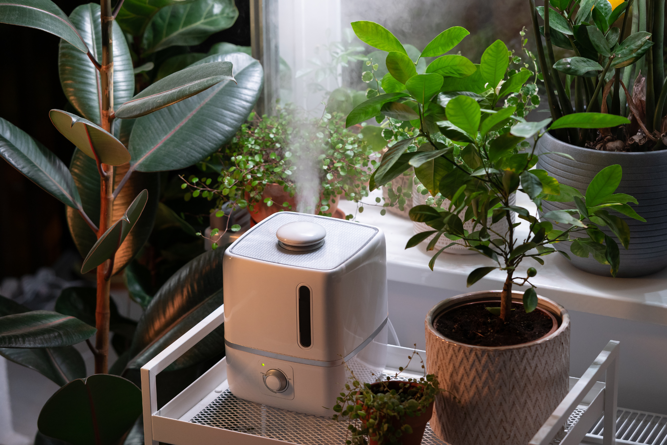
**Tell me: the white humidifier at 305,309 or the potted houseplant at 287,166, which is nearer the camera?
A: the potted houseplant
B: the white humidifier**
B: the white humidifier

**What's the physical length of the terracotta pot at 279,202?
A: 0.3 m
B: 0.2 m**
B: 0.2 m

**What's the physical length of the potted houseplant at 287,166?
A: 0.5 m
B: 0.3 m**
B: 0.3 m

